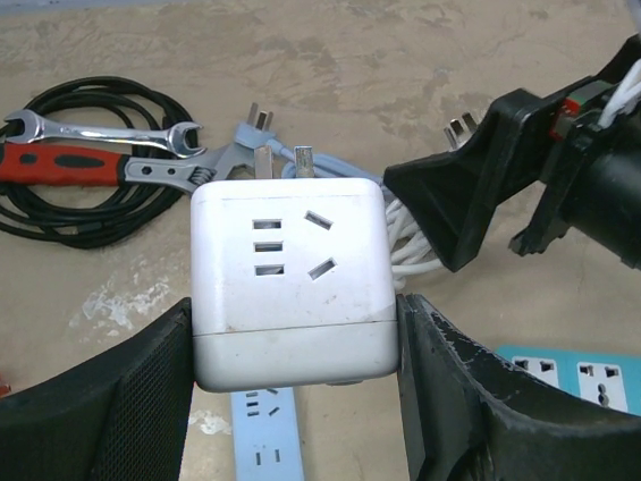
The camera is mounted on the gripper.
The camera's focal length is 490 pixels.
the white plug seen at (295, 311) vs the silver spanner seen at (41, 129) closest: The white plug.
the white plug seen at (295, 311) aperture needed: 2 inches.
